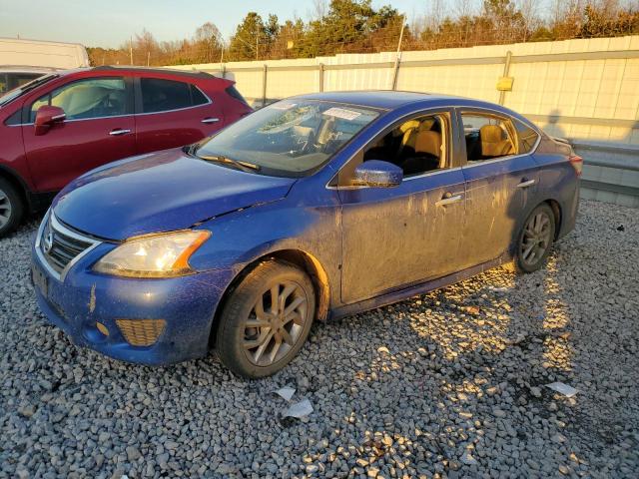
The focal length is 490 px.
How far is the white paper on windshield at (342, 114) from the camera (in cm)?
360.5
